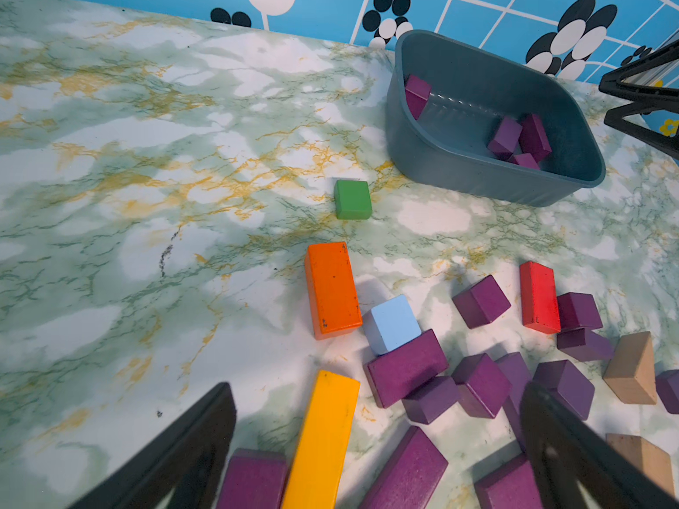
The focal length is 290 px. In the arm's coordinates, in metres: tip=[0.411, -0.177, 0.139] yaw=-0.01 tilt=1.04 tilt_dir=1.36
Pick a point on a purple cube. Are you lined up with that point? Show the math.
Purple cube: at (481, 303)
Going straight down, the gripper lands at: (317, 407)
Error right in the image ≈ 0.125 m
Error up in the image ≈ 0.070 m
Image right, in the arm's axes = (cos(yaw), sin(yaw)) = (cos(-0.01), sin(-0.01)) = (1.000, -0.010)
Image up, in the arm's axes = (-sin(yaw), cos(yaw)) = (0.010, 1.000)
Move = error right * image right + error up * image up = 0.125 * (1.000, -0.010) + 0.070 * (0.010, 1.000) = (0.126, 0.069) m
Goal = tip + move = (0.411, -0.177) + (0.126, 0.069) = (0.537, -0.108) m
Length of the move = sqrt(0.126^2 + 0.069^2) = 0.144 m
Lined up (within 0.02 m)? 0.144 >= 0.02, so no
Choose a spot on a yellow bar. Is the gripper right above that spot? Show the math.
Yellow bar: at (327, 428)
Going straight down, the gripper lands at: (317, 407)
Error right in the image ≈ 0.007 m
Error up in the image ≈ -0.010 m
Image right, in the arm's axes = (cos(yaw), sin(yaw)) = (cos(-0.01), sin(-0.01)) = (1.000, -0.010)
Image up, in the arm's axes = (-sin(yaw), cos(yaw)) = (0.010, 1.000)
Move = error right * image right + error up * image up = 0.007 * (1.000, -0.010) + (-0.010) * (0.010, 1.000) = (0.007, -0.010) m
Goal = tip + move = (0.411, -0.177) + (0.007, -0.010) = (0.418, -0.187) m
Length of the move = sqrt(0.007^2 + (-0.010)^2) = 0.012 m
Lined up (within 0.02 m)? 0.012 < 0.02, so yes
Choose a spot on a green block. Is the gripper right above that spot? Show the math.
Green block: at (353, 201)
Going straight down, the gripper lands at: (317, 407)
Error right in the image ≈ 0.017 m
Error up in the image ≈ 0.150 m
Image right, in the arm's axes = (cos(yaw), sin(yaw)) = (cos(-0.01), sin(-0.01)) = (1.000, -0.010)
Image up, in the arm's axes = (-sin(yaw), cos(yaw)) = (0.010, 1.000)
Move = error right * image right + error up * image up = 0.017 * (1.000, -0.010) + 0.150 * (0.010, 1.000) = (0.019, 0.150) m
Goal = tip + move = (0.411, -0.177) + (0.019, 0.150) = (0.430, -0.027) m
Length of the move = sqrt(0.019^2 + 0.150^2) = 0.151 m
Lined up (within 0.02 m)? 0.151 >= 0.02, so no
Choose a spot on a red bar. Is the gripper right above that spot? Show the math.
Red bar: at (538, 297)
Going straight down, the gripper lands at: (317, 407)
Error right in the image ≈ 0.203 m
Error up in the image ≈ 0.087 m
Image right, in the arm's axes = (cos(yaw), sin(yaw)) = (cos(-0.01), sin(-0.01)) = (1.000, -0.010)
Image up, in the arm's axes = (-sin(yaw), cos(yaw)) = (0.010, 1.000)
Move = error right * image right + error up * image up = 0.203 * (1.000, -0.010) + 0.087 * (0.010, 1.000) = (0.204, 0.085) m
Goal = tip + move = (0.411, -0.177) + (0.204, 0.085) = (0.615, -0.092) m
Length of the move = sqrt(0.204^2 + 0.085^2) = 0.221 m
Lined up (within 0.02 m)? 0.221 >= 0.02, so no
